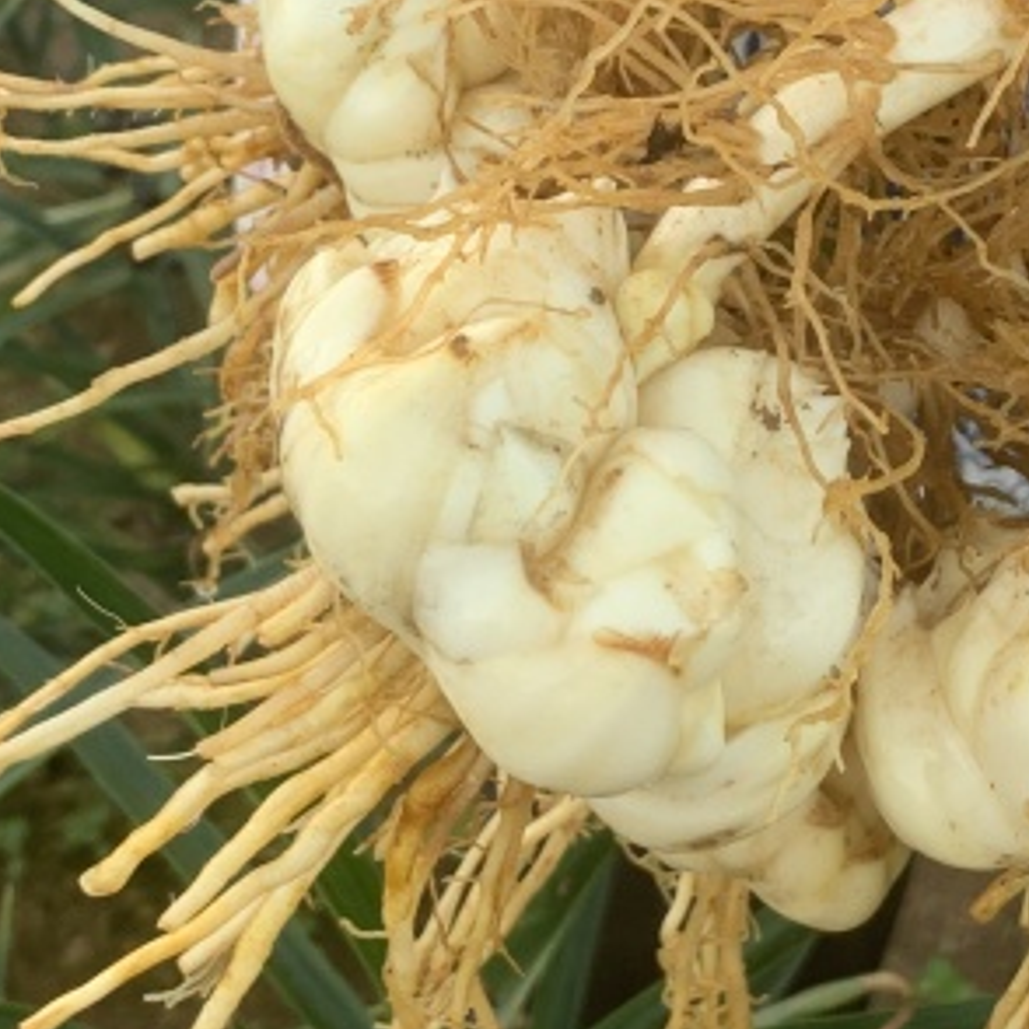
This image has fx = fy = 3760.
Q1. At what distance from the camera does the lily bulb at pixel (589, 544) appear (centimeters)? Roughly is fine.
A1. 50 centimeters

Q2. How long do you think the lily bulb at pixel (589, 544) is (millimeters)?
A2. 113 millimeters

